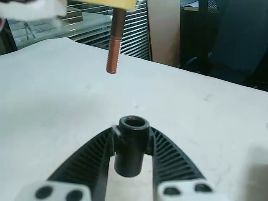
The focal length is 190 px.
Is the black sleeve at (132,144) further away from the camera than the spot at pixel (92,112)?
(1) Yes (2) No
(2)
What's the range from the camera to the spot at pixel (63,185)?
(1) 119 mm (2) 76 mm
(2)
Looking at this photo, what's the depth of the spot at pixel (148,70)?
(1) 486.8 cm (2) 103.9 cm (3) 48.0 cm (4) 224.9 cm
(3)
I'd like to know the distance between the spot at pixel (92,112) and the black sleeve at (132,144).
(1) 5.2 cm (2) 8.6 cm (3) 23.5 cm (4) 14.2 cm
(3)
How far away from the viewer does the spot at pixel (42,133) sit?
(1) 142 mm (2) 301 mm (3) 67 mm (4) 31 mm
(2)
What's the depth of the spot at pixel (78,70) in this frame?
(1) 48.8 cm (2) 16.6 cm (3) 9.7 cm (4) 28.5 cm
(1)
